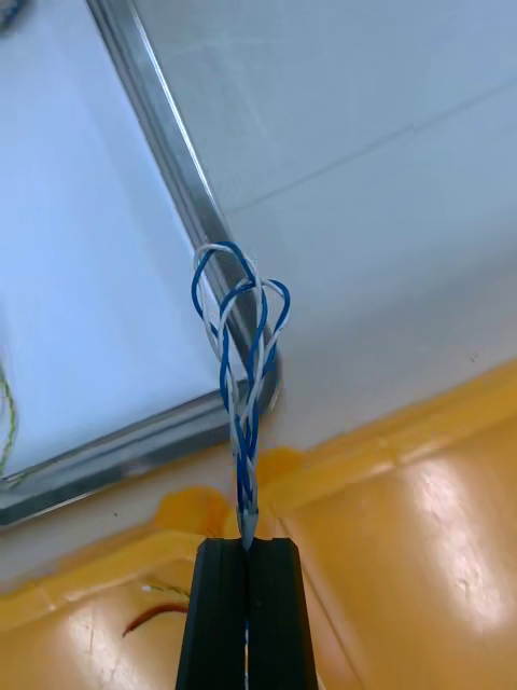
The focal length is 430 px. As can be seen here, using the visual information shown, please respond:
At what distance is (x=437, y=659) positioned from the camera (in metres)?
0.285

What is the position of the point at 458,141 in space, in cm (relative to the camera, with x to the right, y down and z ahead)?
(12.1, -11.7, 24.4)

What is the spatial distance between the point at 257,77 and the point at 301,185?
6.6cm

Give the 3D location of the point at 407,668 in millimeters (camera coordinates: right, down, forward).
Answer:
(108, 221, 287)

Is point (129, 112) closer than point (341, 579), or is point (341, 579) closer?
point (129, 112)

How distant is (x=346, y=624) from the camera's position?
283 mm

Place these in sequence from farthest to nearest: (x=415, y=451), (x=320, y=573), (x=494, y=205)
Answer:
1. (x=320, y=573)
2. (x=494, y=205)
3. (x=415, y=451)

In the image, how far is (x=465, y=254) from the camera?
25.2 cm

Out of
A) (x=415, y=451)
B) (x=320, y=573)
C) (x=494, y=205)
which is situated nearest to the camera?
(x=415, y=451)

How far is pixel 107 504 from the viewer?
277 mm

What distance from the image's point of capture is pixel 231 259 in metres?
0.252

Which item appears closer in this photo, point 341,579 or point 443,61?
point 443,61

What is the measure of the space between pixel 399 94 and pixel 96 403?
0.845 ft

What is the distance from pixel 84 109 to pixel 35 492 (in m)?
0.227

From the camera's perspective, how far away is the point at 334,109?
9.58 inches

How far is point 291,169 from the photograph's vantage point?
248 millimetres

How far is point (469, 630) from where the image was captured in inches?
11.10

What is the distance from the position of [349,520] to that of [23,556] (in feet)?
0.720

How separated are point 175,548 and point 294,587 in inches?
5.39

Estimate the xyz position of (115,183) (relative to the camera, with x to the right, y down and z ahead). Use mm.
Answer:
(-79, -94, 249)

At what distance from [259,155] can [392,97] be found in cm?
8.3

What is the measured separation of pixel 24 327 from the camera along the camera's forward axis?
26.1 cm

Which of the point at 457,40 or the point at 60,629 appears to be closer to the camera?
the point at 457,40
